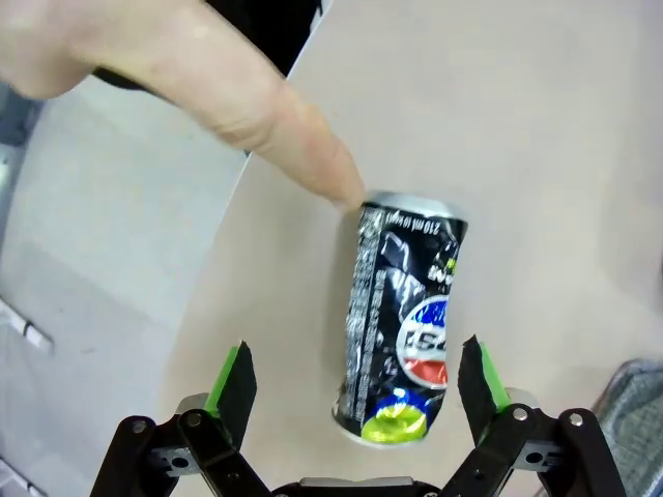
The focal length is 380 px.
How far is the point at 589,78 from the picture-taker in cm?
18.6

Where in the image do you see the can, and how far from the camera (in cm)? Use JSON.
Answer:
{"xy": [404, 322], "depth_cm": 15.2}

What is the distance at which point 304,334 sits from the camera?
199 mm

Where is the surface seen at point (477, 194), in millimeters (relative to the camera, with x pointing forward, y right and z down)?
(193, 77, -32)

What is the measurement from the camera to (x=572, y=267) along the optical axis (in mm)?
198

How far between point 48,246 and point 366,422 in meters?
1.377

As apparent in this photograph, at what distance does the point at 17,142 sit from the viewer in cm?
102.0

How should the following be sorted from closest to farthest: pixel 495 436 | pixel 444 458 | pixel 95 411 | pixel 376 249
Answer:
pixel 495 436, pixel 376 249, pixel 444 458, pixel 95 411

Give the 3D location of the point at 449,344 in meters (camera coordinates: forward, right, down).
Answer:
(0.202, 0.065, 0.051)

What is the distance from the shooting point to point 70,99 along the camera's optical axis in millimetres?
1013

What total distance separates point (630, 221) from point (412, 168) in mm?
158

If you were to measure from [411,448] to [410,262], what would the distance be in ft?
0.432

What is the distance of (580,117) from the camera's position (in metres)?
0.189

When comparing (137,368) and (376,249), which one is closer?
(376,249)

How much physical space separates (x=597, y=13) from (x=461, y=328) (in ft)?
0.805

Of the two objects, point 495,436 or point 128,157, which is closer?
point 495,436

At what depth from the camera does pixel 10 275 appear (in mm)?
1076

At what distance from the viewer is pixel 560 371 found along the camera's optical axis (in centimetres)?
20.4
